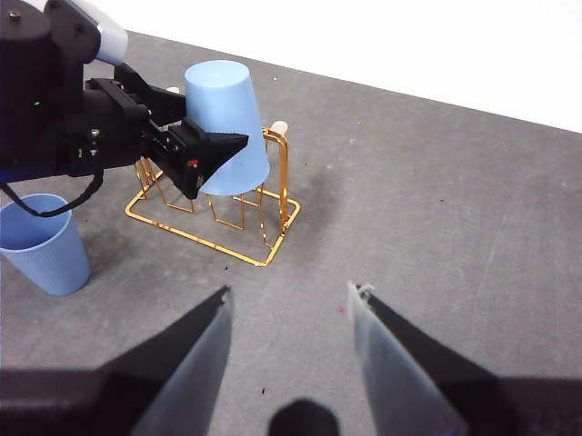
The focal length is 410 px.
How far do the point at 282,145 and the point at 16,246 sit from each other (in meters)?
0.317

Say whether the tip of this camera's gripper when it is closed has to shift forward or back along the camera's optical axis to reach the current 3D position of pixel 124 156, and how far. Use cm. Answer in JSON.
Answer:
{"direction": "forward", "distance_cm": 19.3}

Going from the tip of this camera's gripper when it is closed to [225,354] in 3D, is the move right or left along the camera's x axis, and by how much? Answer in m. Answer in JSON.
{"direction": "left", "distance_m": 0.020}

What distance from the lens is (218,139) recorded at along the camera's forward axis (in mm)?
343

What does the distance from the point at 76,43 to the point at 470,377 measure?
0.292 meters

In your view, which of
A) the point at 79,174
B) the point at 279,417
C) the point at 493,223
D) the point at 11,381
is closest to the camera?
the point at 11,381

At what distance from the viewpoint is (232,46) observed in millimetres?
883

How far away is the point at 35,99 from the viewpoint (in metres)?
0.257

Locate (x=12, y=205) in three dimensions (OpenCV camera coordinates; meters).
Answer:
(-0.310, -0.012, 0.446)

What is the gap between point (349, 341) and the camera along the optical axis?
0.474 meters

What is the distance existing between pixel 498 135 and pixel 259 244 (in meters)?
0.493

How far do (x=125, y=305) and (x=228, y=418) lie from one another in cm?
18.2

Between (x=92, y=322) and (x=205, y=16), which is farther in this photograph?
(x=205, y=16)

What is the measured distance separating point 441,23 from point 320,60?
0.783 feet

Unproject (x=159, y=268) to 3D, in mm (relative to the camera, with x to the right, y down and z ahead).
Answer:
(-177, 66, 524)

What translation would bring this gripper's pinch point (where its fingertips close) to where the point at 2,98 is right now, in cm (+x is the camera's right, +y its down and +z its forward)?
(-17.6, -9.6, 10.9)

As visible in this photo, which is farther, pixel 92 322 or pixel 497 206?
pixel 497 206

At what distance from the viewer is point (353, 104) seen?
2.591ft

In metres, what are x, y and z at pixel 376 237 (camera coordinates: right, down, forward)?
(0.110, 0.029, 0.577)

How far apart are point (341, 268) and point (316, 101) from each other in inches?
15.11

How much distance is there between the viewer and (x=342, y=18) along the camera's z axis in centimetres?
76.5

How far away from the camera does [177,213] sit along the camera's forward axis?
586 millimetres

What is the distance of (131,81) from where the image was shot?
0.340 metres

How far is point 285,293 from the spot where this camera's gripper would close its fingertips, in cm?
38.3

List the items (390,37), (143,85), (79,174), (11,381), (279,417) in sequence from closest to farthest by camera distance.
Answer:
1. (11,381)
2. (79,174)
3. (143,85)
4. (279,417)
5. (390,37)

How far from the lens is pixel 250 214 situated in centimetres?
59.2

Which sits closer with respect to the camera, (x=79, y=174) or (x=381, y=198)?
(x=79, y=174)
